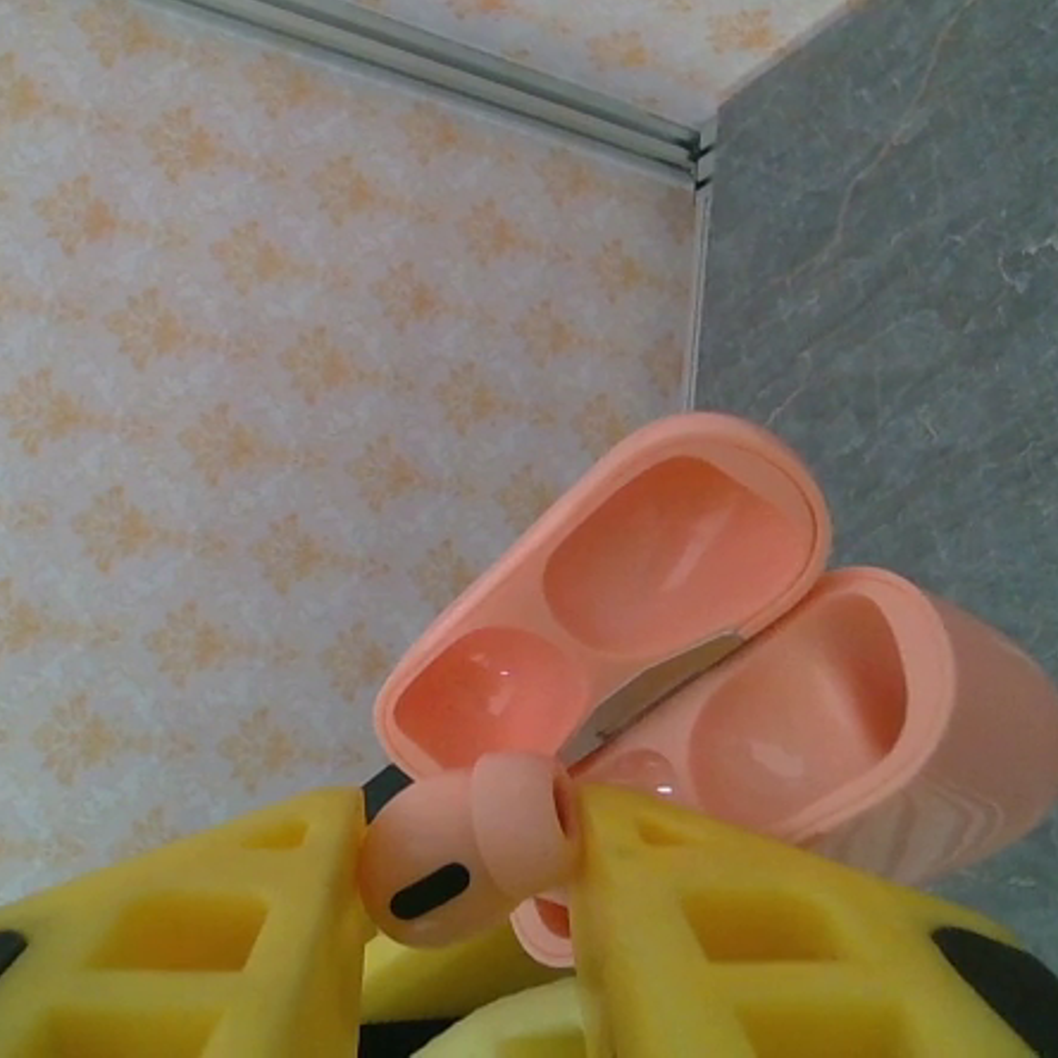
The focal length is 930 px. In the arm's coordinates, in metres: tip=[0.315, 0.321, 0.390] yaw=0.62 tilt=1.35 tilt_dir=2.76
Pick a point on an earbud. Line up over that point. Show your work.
Earbud: at (499, 816)
Where the gripper would land: (475, 828)
Offset right in the picture ~ 0.012 m
Offset up in the picture ~ 0.000 m
Picture right, in the arm's axes = (cos(yaw), sin(yaw)) = (cos(0.62), sin(0.62)) = (0.814, 0.581)
Picture up, in the arm's axes = (-sin(yaw), cos(yaw)) = (-0.581, 0.814)
Move = offset right * picture right + offset up * picture up = 0.012 * (0.814, 0.581) + 0.000 * (-0.581, 0.814) = (0.010, 0.007) m
Target = tip + move = (0.315, 0.321) + (0.010, 0.007) = (0.325, 0.328) m
Length of the move = sqrt(0.010**2 + 0.007**2) = 0.012 m
Lined up to begin with (within 0.02 m)? 0.012 < 0.02, so yes
